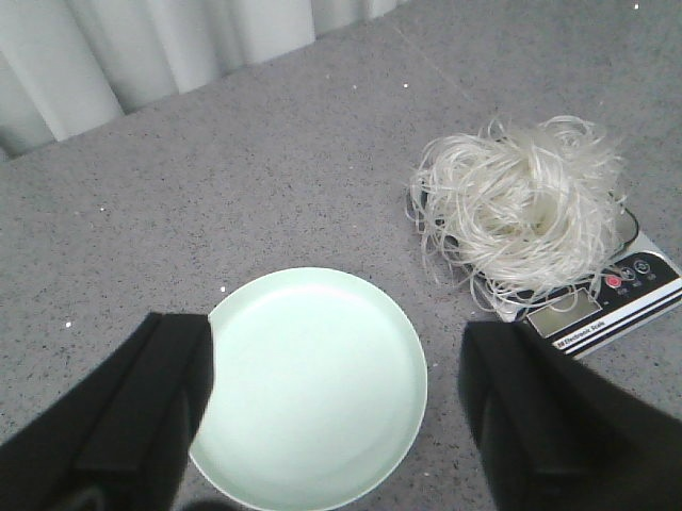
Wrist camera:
The depth of the spot at pixel <113, 382> is 3.4 in.
Given the spot at pixel <189, 22> and the spot at pixel <173, 250>, the farther one from the lens is the spot at pixel <189, 22>.
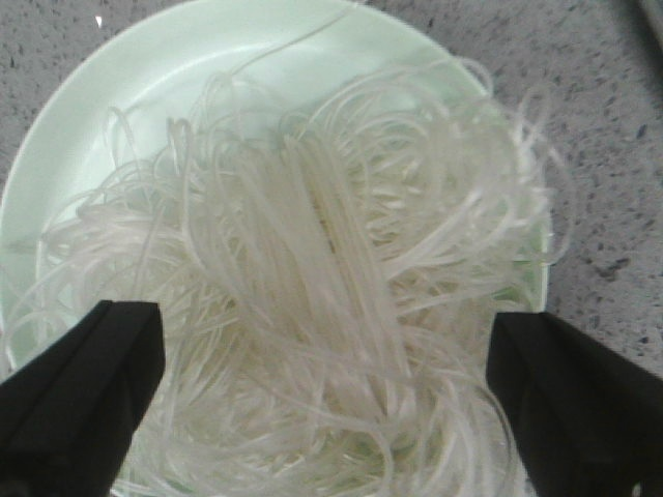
The depth of the spot at pixel <584, 364> is 3.4 in.
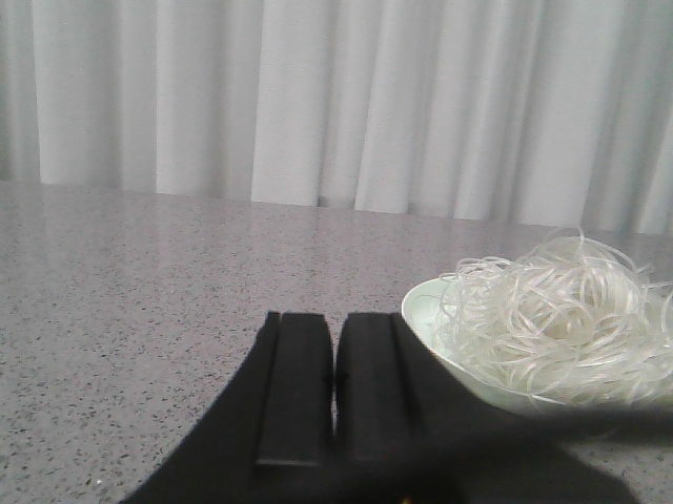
The depth of the spot at pixel <369, 105> is 27.0 in.
